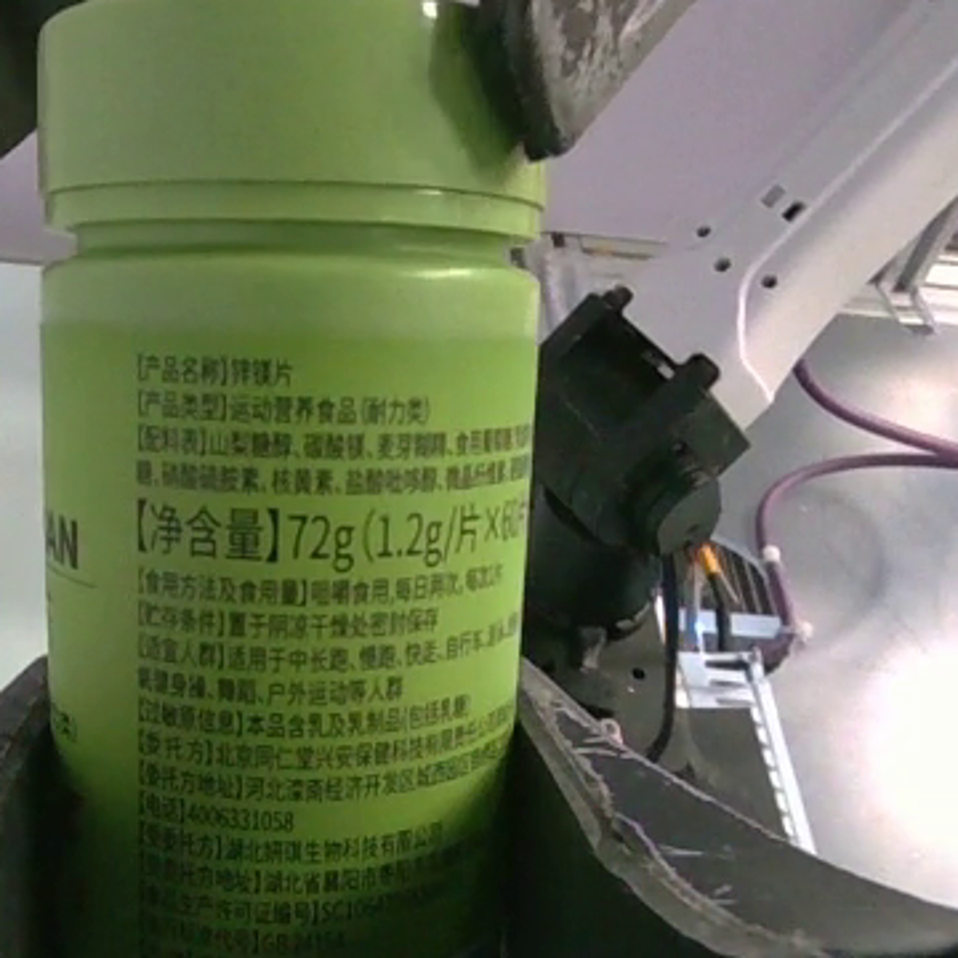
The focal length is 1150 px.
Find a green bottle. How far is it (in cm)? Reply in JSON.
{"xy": [288, 176], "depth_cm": 9.0}
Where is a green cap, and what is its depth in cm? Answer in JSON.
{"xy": [248, 99], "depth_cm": 8.9}
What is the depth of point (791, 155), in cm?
42.0
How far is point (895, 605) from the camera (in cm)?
56.0
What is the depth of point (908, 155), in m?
0.396
